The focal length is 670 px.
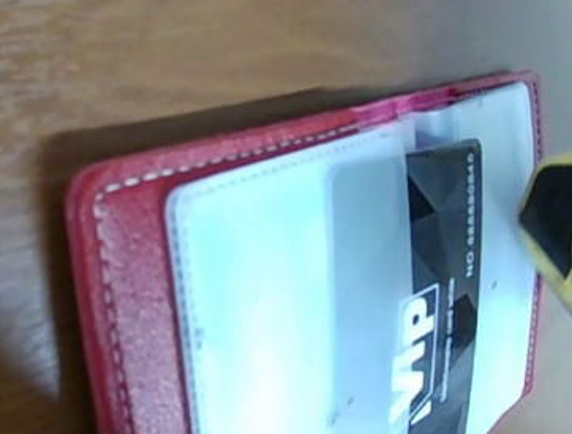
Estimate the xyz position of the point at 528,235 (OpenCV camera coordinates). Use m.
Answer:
(0.056, 0.005, 0.144)

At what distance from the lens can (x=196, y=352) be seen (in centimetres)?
9.4

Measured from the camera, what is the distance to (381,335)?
12.4cm

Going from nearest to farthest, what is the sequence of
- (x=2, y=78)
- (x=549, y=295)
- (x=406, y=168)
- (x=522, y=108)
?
(x=2, y=78) → (x=406, y=168) → (x=522, y=108) → (x=549, y=295)

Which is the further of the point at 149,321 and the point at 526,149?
the point at 526,149

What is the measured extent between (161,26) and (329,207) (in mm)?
41

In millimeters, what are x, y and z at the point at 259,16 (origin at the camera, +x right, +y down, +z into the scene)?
(-4, -32, 104)

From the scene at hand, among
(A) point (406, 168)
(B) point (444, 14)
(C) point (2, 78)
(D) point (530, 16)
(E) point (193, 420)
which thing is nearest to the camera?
(C) point (2, 78)

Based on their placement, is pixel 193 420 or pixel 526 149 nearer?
pixel 193 420

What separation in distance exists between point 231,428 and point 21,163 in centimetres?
5.2

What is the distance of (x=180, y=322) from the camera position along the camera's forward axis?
0.299ft

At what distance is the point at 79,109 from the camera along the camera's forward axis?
0.082 meters

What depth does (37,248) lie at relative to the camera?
80mm

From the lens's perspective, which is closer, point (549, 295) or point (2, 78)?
point (2, 78)

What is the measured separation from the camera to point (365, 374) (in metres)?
0.122

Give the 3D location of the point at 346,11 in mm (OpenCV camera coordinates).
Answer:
(12, -37, 120)

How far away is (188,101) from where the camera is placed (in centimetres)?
9.5

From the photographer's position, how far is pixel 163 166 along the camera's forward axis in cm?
8.8

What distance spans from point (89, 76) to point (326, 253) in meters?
0.049

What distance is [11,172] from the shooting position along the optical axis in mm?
76

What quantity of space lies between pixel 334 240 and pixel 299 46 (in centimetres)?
3.3

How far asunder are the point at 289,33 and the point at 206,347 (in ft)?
0.173
